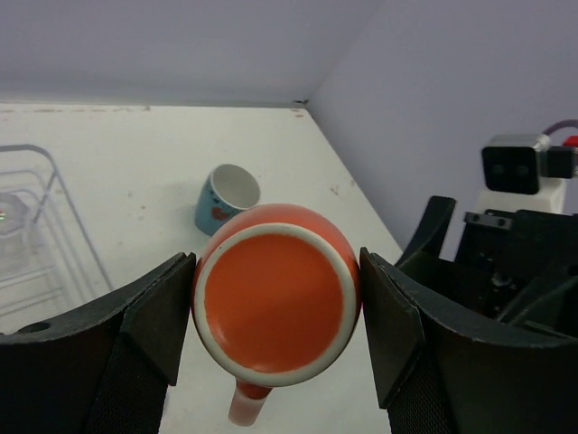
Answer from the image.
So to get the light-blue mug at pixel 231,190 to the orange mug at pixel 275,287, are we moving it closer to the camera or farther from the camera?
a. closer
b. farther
a. closer
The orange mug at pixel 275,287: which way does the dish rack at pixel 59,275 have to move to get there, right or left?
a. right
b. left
a. right
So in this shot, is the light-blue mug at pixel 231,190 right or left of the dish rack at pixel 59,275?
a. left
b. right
b. right
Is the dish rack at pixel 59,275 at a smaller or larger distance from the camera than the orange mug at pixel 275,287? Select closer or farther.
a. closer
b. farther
b. farther
